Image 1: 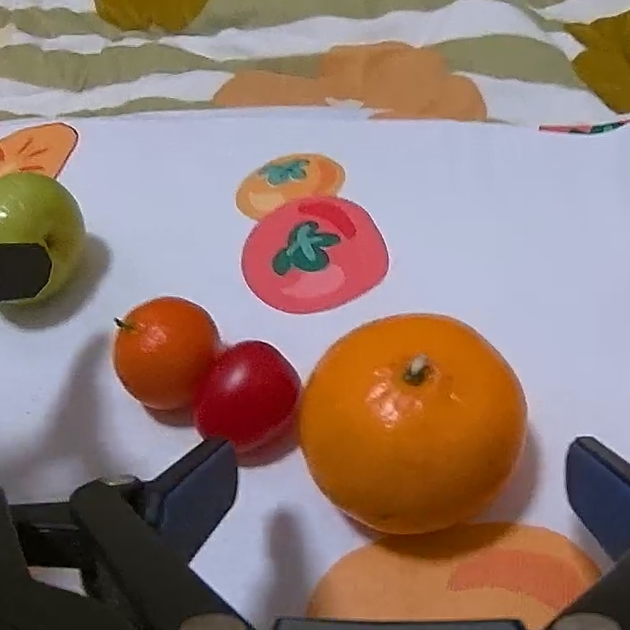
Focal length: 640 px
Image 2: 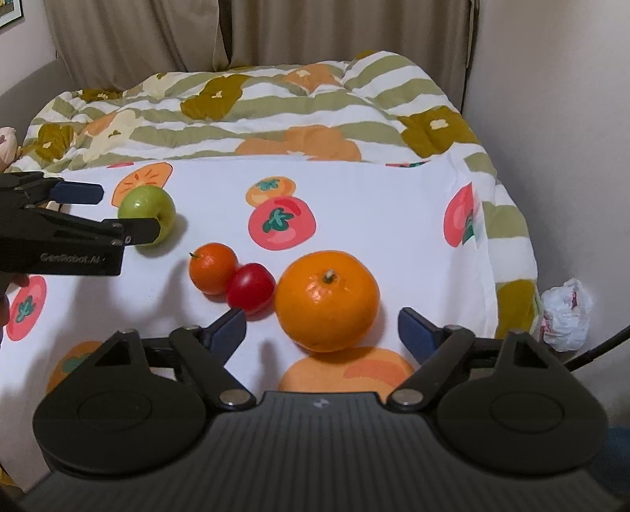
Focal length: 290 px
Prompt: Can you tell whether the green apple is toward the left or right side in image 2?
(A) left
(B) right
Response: A

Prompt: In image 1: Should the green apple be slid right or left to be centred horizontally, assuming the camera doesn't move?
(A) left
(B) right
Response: B

